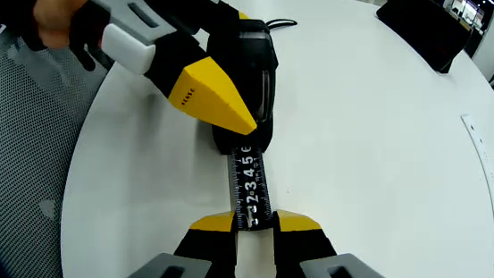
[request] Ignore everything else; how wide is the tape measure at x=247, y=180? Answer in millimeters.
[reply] About 24 millimetres across.
